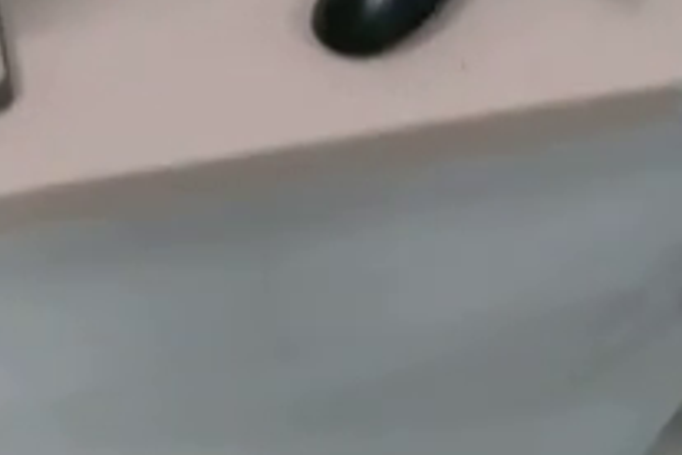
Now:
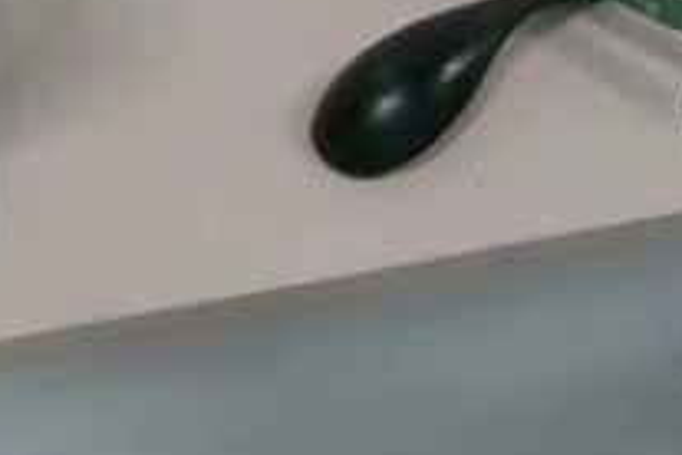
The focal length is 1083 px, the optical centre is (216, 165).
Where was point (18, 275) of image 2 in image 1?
[46, 136]
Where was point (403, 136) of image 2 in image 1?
[392, 22]
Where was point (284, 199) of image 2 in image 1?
[285, 77]
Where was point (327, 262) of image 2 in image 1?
[324, 125]
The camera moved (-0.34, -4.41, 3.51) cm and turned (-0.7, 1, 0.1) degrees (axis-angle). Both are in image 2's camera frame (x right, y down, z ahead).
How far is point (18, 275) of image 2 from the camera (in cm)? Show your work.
In image 1: (46, 136)
Lens distortion: small
With the camera's turn undone = (46, 136) rotated by (0.7, -1, -0.1) degrees = (26, 123)
Parallax in y = 123 − 275 = -152 px
Pixels from centre = 123 − 165 = -42 px
Depth = (focal length × move down − pixels from centre × move ahead) / parallax = (1083 × (-4.41) − (-42) × 3.51) / (-152) = (-4776.03 − (-147.42)) / (-152) = -4628.61 / (-152) = 30.5 cm
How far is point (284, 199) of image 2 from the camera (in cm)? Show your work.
In image 1: (285, 77)
Lens distortion: small
With the camera's turn undone = (285, 77) rotated by (0.7, -1, -0.1) degrees = (266, 64)
Parallax in y = 64 − 199 = -135 px
Pixels from centre = 64 − 165 = -101 px
Depth = (focal length × move down − pixels from centre × move ahead) / parallax = (1083 × (-4.41) − (-101) × 3.51) / (-135) = (-4776.03 − (-354.51)) / (-135) = -4421.52 / (-135) = 32.8 cm
